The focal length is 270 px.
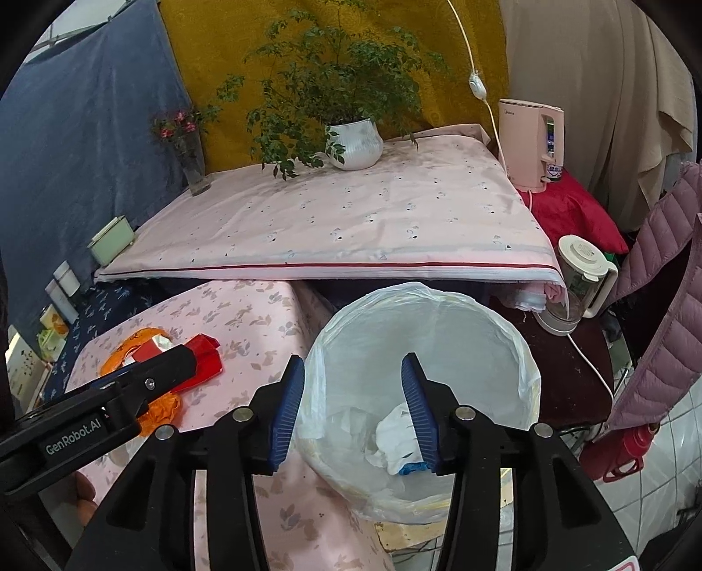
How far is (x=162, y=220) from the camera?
84.4 centimetres

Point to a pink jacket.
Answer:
(682, 326)

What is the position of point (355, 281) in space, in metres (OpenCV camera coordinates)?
(0.005, -0.022, 0.441)

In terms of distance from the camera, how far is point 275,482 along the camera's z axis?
0.210 metres

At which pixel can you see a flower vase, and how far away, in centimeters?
(193, 163), 93.9 centimeters

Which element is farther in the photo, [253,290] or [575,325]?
[575,325]

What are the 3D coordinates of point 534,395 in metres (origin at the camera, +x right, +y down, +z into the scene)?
(0.173, 0.096, 0.204)

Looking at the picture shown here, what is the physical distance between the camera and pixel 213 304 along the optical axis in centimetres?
43.8

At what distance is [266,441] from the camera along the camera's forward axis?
0.232 feet

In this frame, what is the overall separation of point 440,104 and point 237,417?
94.7cm

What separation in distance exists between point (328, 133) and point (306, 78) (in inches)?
6.38

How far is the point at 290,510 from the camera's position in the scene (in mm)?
187

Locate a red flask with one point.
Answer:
(623,453)

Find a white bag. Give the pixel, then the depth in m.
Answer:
[421, 290], 0.330 m

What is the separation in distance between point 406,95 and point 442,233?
434 millimetres

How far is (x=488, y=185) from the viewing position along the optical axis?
1.643ft

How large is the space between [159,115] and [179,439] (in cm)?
133.8

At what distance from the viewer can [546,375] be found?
47.1cm

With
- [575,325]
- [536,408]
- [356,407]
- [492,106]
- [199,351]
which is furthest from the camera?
[492,106]

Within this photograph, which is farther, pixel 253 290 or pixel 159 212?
pixel 159 212

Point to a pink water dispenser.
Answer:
(533, 141)

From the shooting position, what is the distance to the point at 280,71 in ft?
2.032

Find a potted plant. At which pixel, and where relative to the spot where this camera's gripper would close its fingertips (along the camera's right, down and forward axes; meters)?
(356, 143), offset (0.007, -0.426, 0.493)
